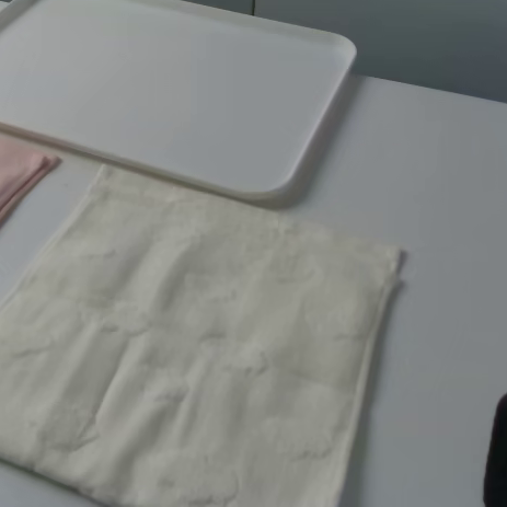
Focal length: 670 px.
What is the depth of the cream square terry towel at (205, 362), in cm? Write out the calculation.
Physical size ≈ 24.0 cm
Edge pixels: (5, 306), (359, 405)
Size in pixels = √((359 - 5)² + (405 - 306)²) = 368 px
Depth = focal length × physical size / size in pixels = 670 × 24.0 / 368 = 43.7 cm
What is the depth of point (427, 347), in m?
0.44
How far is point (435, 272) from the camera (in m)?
0.47
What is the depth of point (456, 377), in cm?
42.3
